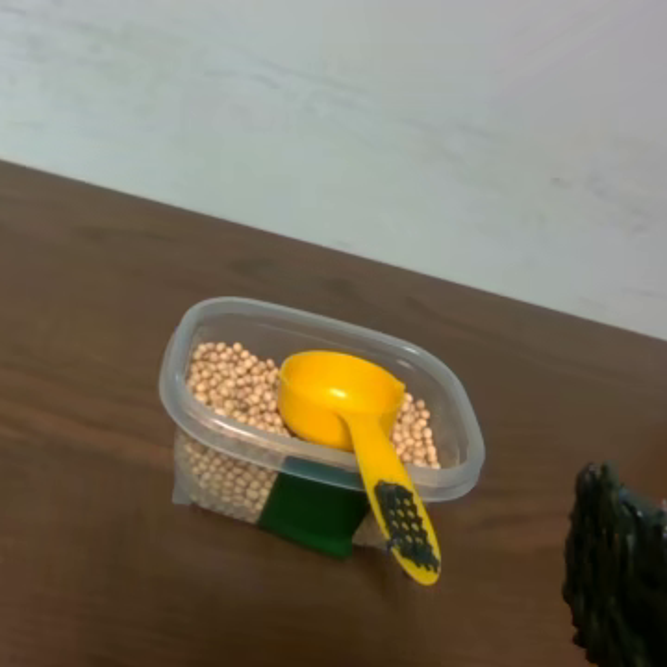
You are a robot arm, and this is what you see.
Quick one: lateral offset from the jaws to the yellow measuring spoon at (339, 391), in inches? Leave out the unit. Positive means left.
-1.6
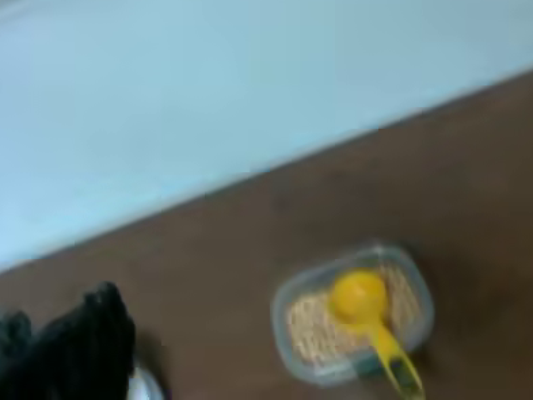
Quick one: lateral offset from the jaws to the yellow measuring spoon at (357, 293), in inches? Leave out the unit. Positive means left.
-1.0
